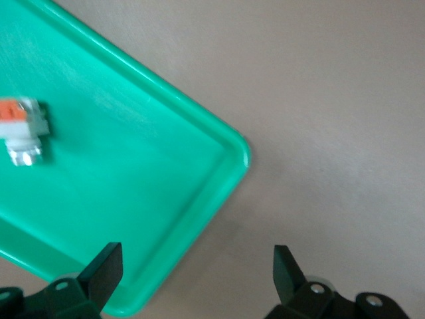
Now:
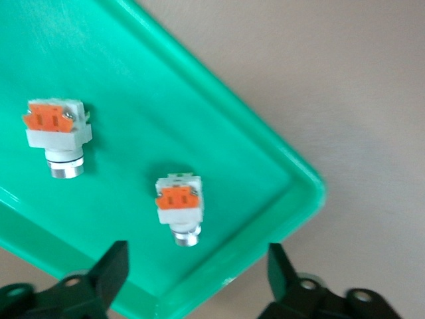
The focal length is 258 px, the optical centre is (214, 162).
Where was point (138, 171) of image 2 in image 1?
[91, 157]
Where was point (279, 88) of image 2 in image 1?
[196, 70]
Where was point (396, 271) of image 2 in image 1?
[345, 231]
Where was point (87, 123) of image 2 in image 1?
[43, 118]
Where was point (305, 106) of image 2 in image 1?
[222, 82]
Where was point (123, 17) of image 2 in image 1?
[61, 27]
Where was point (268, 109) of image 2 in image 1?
[191, 88]
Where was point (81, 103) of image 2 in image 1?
[35, 100]
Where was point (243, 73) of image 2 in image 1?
[165, 61]
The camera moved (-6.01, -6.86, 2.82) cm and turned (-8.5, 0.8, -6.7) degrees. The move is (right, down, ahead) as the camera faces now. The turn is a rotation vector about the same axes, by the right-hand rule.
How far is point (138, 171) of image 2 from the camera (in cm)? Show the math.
In image 1: (91, 157)
Lens distortion: small
Corrected for the turn = (91, 157) rotated by (8.5, -0.8, 6.7) degrees = (88, 103)
Shift in y = 103 - 171 = -68 px
Pixels from centre = 103 - 162 = -59 px
Depth = (focal length * move down - pixels from centre * move ahead) / shift = (258 * (-6.86) - (-59) * 2.82) / (-68) = (-1769.88 - (-166.38)) / (-68) = -1603.5 / (-68) = 23.6 cm
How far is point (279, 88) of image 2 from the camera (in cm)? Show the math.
In image 1: (196, 70)
Lens distortion: small
Corrected for the turn = (196, 70) rotated by (8.5, -0.8, 6.7) degrees = (205, 22)
Shift in x = 205 - 279 = -74 px
Pixels from centre = 205 - 214 = -9 px
Depth = (focal length * move right - pixels from centre * move ahead) / shift = (258 * (-6.01) - (-9) * 2.82) / (-74) = (-1550.58 - (-25.38)) / (-74) = -1525.2 / (-74) = 20.6 cm
